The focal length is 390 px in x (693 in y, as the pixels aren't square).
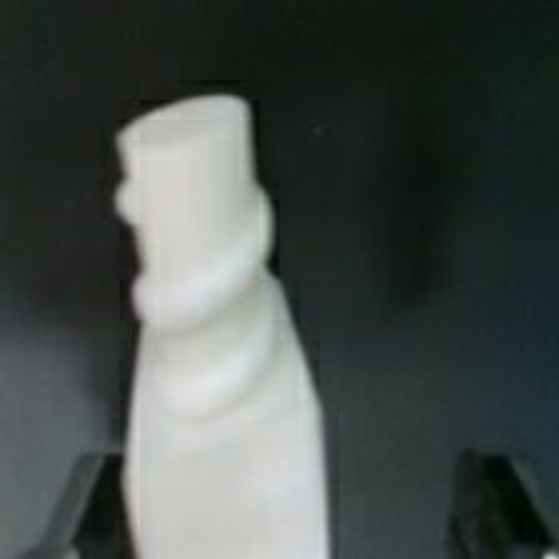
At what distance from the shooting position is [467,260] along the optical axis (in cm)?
11.1

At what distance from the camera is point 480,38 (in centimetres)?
9.8

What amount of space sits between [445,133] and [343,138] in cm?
2.7

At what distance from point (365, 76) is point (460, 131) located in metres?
0.03

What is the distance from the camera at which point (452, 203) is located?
0.11 meters

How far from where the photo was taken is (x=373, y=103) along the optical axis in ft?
0.31

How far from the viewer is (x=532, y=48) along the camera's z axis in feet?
0.33

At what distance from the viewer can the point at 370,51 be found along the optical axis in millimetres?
93

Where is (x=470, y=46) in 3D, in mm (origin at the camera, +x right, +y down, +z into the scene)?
(46, -32, 98)

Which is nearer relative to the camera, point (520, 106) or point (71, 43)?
point (71, 43)

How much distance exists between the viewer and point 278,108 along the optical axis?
9.2 centimetres

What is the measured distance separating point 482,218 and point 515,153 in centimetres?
1.3

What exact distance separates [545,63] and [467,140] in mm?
23

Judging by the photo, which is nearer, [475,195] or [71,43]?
[71,43]

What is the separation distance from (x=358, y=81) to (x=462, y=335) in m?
0.06

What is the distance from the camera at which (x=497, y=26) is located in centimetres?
9.8

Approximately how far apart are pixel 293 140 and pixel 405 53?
0.03 m

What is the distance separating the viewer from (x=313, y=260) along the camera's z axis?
10.1 centimetres

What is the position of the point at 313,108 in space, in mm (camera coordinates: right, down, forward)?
(7, -22, 93)

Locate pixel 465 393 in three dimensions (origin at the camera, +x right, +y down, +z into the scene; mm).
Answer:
(55, 20, 121)
